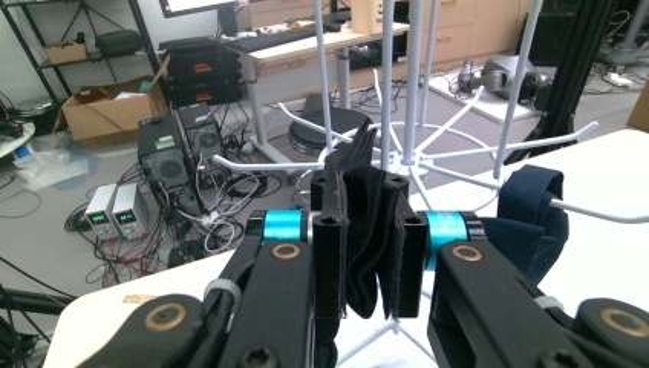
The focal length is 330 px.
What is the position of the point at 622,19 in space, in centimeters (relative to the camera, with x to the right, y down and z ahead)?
(251.6, -139.1, 279.8)

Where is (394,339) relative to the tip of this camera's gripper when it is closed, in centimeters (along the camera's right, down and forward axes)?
(5.7, 14.1, 20.3)

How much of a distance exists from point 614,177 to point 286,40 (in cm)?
124.9

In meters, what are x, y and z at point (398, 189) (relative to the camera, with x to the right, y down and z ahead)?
(0.021, 0.002, 0.097)

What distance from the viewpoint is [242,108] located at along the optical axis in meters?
2.552

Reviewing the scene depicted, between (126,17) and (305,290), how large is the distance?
9.986 feet

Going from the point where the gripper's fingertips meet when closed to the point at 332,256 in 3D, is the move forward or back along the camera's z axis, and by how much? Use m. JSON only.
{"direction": "back", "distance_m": 0.032}

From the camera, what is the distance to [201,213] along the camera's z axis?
1.499 m

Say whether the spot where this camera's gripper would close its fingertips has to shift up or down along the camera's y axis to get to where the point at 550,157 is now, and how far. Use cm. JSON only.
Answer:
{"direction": "up", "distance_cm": 5.3}

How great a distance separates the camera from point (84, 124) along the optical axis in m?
2.055

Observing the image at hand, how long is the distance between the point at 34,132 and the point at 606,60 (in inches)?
178.88

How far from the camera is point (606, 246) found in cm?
39.2

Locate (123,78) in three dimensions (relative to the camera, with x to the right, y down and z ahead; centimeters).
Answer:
(-155.4, -80.7, 254.1)

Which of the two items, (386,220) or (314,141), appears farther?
(314,141)

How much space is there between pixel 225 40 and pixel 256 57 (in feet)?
1.022

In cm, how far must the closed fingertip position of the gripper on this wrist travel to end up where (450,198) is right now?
42.3

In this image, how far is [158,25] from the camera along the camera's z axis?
2.466m

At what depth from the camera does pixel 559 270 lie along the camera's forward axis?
0.367 meters

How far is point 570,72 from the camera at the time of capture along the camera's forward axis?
1231 millimetres

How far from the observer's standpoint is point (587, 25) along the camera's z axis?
1.142m

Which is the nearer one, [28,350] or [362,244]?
[362,244]

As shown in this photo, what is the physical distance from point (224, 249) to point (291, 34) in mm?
970

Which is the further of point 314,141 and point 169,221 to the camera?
point 169,221

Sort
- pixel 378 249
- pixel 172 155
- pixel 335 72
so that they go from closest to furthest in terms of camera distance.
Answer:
pixel 378 249
pixel 172 155
pixel 335 72

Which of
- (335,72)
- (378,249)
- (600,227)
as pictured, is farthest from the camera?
(335,72)

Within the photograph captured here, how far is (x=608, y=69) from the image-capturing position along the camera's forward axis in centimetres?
275.1

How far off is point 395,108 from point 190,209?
156.6 cm
